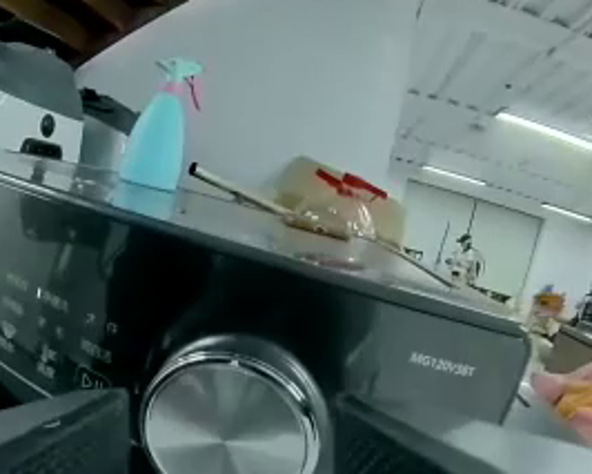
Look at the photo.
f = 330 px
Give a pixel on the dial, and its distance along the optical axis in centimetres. 230,421, 10.8 centimetres
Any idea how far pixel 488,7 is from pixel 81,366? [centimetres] roughly 295.0 centimetres
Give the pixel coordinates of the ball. I don't see any ball in this image.
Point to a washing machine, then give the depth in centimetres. 464,321, 11.7 centimetres
